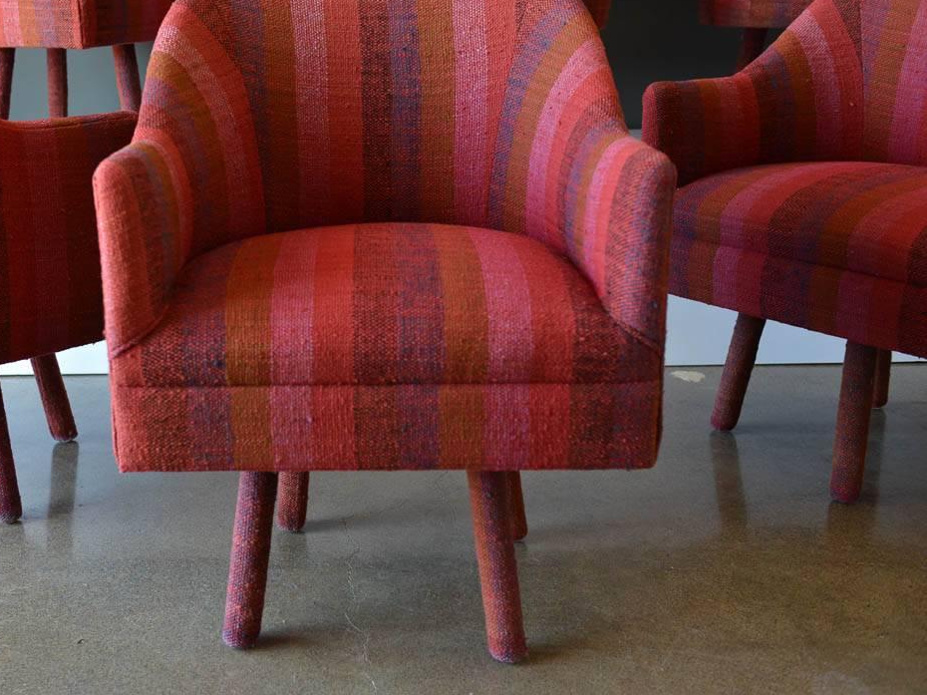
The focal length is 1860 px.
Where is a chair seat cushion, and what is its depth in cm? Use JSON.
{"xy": [387, 361], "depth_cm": 192.7}
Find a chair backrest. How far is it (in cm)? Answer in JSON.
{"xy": [378, 98], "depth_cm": 231.8}
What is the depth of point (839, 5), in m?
2.813
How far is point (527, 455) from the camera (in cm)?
194.1
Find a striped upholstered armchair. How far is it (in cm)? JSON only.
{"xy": [382, 250], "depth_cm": 211.9}
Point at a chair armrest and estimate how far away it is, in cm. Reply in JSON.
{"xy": [616, 225], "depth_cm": 194.3}
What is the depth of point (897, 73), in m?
2.740
